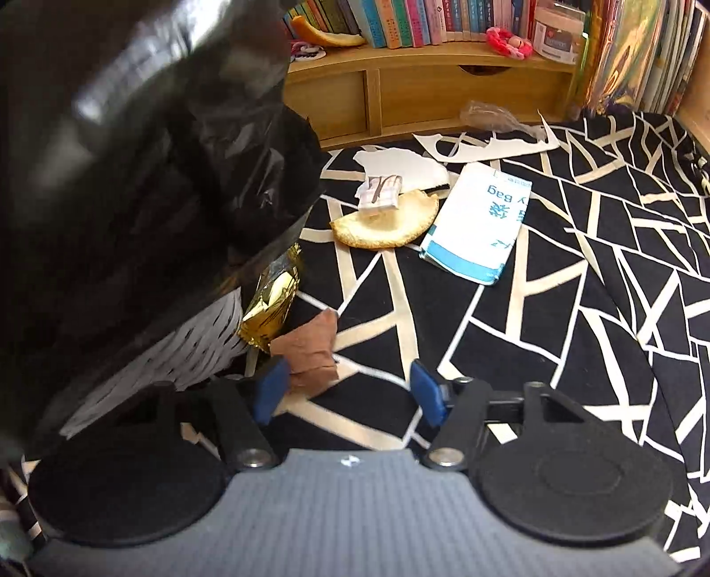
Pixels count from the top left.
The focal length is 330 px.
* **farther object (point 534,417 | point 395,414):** Point 395,414
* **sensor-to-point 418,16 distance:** 8.3 inches
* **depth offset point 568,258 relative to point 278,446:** 1.8 inches
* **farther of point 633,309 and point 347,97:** Point 347,97
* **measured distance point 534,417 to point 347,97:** 10.8 inches
